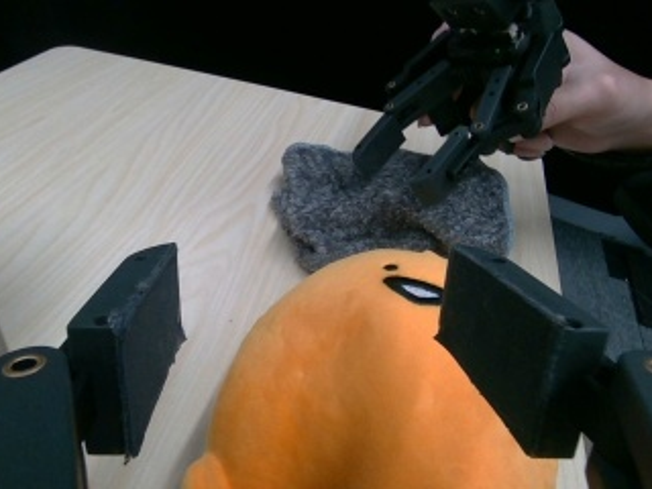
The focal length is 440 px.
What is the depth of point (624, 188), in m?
0.35
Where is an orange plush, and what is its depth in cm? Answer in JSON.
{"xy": [353, 408], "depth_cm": 13.5}
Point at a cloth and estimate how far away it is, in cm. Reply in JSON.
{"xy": [347, 216], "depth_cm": 31.0}
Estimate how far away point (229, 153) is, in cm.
41.5
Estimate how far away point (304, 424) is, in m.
0.14
